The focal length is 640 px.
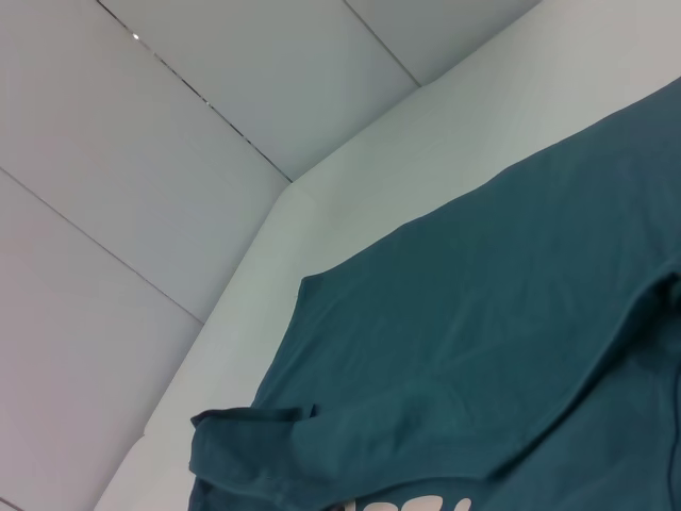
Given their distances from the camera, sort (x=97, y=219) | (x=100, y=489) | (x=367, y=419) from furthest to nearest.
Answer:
(x=97, y=219), (x=100, y=489), (x=367, y=419)

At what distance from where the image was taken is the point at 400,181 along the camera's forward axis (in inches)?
33.90

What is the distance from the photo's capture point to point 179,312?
3.652 feet

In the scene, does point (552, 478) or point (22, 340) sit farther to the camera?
point (22, 340)

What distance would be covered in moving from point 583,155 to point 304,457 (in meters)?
0.346

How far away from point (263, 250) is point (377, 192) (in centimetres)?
33.2

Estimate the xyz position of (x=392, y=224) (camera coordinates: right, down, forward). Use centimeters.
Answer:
(5.4, -4.1, 78.1)

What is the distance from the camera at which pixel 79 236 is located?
3.449 ft

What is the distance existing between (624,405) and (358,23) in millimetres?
873

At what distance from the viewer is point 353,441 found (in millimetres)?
513

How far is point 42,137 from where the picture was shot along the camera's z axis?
3.514 feet

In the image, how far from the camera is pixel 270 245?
3.766ft

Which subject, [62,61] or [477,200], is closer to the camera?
[477,200]

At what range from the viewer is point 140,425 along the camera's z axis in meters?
0.987

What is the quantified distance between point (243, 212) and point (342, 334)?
66.9cm

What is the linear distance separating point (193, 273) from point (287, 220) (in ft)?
0.636

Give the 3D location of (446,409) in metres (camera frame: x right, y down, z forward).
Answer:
(0.070, 0.108, 0.458)

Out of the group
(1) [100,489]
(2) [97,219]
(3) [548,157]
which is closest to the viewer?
(3) [548,157]

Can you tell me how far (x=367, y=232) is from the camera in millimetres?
824

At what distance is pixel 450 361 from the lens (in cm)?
49.5

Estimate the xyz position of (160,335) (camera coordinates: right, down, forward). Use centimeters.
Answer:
(-31.0, 13.0, 107.3)

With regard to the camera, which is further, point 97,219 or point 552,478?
point 97,219

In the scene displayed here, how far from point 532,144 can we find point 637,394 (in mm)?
356
